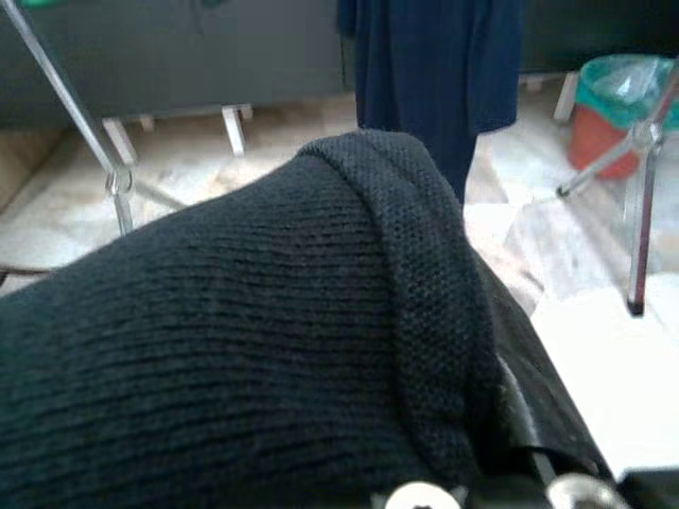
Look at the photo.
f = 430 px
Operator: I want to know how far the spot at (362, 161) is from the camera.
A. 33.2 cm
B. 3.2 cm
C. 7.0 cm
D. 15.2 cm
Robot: C. 7.0 cm
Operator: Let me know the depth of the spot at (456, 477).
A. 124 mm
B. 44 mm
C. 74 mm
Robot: C. 74 mm
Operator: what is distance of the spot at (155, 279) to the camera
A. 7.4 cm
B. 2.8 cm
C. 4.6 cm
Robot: A. 7.4 cm
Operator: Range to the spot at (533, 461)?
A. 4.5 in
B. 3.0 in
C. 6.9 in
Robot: B. 3.0 in
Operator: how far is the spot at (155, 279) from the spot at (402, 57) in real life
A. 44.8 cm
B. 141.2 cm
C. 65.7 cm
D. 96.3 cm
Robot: C. 65.7 cm
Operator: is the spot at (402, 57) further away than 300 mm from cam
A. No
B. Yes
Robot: B. Yes
